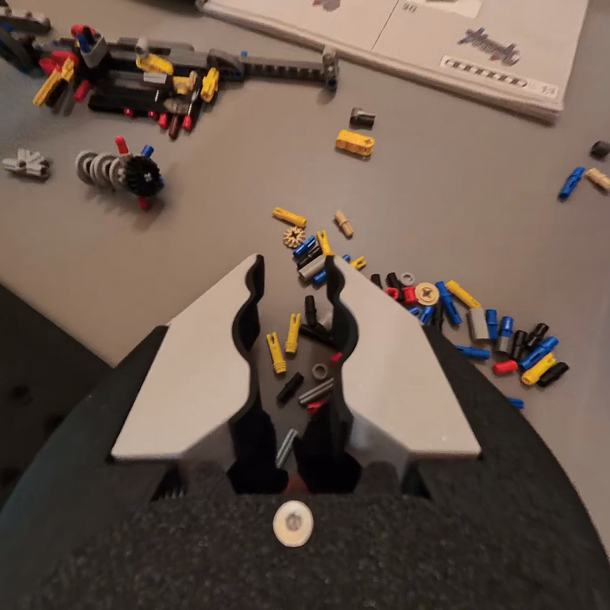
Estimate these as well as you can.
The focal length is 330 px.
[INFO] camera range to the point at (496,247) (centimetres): 19
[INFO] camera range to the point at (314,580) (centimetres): 5
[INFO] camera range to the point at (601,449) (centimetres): 16
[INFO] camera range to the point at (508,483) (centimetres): 6
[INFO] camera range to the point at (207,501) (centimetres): 5
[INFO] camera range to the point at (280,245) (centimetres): 19
